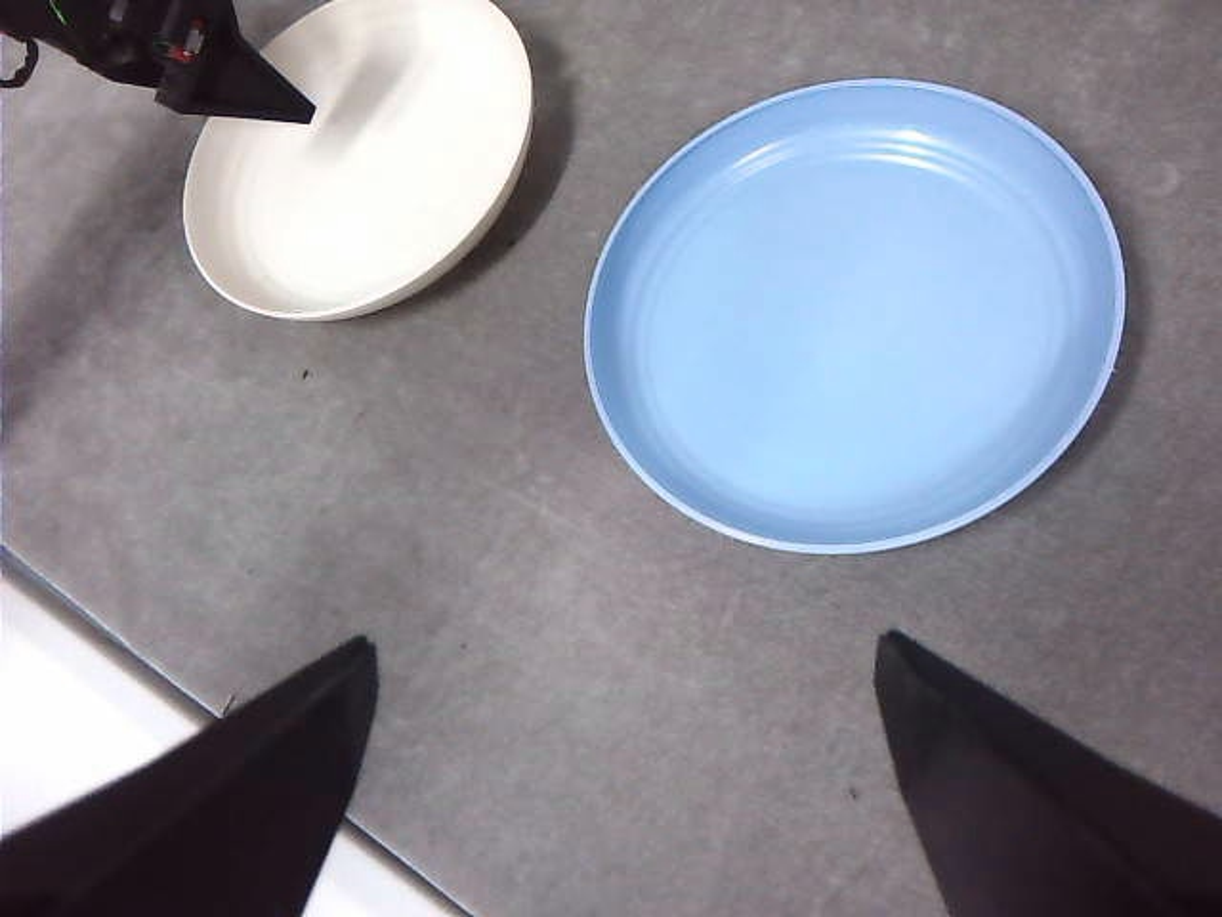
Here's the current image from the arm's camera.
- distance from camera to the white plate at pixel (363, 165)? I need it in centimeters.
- That's 45.9 centimeters.
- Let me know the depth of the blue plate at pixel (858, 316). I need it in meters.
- It's 0.349 meters away.
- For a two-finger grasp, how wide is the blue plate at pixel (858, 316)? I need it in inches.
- 7.8 inches
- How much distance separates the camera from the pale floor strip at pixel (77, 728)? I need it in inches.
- Depth: 15.6 inches.
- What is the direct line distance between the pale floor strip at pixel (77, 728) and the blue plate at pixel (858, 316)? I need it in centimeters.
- Estimated: 39.4 centimeters.
